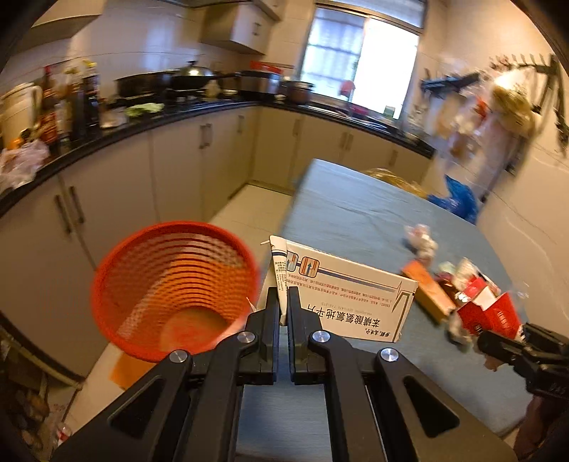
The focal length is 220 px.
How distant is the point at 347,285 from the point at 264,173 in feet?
6.026

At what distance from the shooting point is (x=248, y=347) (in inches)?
2.79

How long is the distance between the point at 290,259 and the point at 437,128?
1706 millimetres

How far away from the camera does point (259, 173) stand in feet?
6.153

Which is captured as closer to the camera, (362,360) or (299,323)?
(362,360)

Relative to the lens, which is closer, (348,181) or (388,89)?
(348,181)

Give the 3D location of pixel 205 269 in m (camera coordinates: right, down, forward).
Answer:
(-0.119, 0.051, 0.317)

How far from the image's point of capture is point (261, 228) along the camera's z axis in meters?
1.509

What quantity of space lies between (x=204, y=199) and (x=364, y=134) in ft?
4.067

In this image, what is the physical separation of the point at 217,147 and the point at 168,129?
0.470 meters

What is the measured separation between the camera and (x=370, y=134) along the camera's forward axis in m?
1.435

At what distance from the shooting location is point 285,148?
5.524 ft

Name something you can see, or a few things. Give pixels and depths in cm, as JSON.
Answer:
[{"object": "white medicine box", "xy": [349, 302], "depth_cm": 13.3}, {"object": "table", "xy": [356, 213], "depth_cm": 43.0}, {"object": "orange basket", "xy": [171, 284], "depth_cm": 31.3}]

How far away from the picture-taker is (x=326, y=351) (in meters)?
0.069

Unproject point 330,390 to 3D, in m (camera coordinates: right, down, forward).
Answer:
(0.014, 0.047, 0.053)

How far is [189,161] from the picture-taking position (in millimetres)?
964

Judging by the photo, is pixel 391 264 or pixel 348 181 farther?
pixel 348 181

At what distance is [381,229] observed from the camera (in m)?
0.403
